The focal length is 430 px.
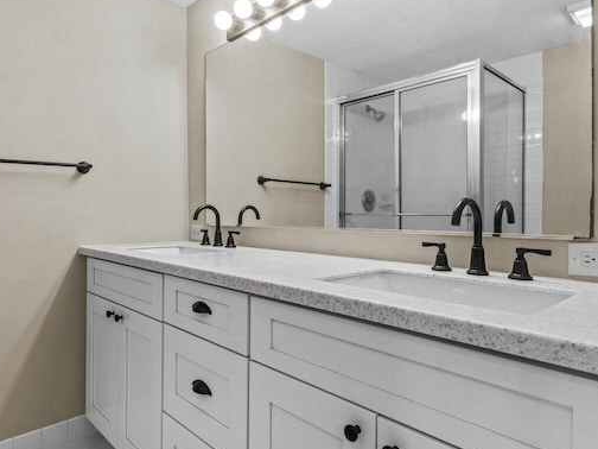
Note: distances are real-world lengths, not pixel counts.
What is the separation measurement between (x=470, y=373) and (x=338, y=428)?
0.32m

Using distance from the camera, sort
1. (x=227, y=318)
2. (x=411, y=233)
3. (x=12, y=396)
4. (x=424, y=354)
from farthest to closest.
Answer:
1. (x=12, y=396)
2. (x=411, y=233)
3. (x=227, y=318)
4. (x=424, y=354)

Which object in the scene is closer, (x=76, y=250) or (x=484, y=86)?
(x=484, y=86)

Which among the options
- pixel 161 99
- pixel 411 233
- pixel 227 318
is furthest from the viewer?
pixel 161 99

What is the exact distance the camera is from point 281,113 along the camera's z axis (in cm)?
192

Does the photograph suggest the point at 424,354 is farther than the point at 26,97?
No

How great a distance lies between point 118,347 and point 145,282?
0.38 meters

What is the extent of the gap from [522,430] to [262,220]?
5.07ft

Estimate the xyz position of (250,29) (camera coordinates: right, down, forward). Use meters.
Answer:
(-0.23, -0.94, 2.06)

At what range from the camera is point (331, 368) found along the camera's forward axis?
2.91 ft

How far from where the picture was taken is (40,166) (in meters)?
1.86

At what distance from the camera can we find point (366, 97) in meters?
1.60

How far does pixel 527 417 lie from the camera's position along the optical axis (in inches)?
24.7

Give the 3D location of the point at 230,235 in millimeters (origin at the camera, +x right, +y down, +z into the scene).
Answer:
(-325, 53, 2034)

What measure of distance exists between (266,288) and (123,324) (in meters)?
0.91

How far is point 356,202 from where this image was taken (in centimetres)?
163

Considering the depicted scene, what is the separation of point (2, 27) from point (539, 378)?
2.21 metres

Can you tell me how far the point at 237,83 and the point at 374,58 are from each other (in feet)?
2.69

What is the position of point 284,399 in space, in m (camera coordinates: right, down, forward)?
(-0.03, 0.40, 0.98)

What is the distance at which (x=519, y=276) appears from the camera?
1.12m

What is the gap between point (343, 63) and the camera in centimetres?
168

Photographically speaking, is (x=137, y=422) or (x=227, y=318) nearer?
(x=227, y=318)

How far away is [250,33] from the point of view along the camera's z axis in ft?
6.83
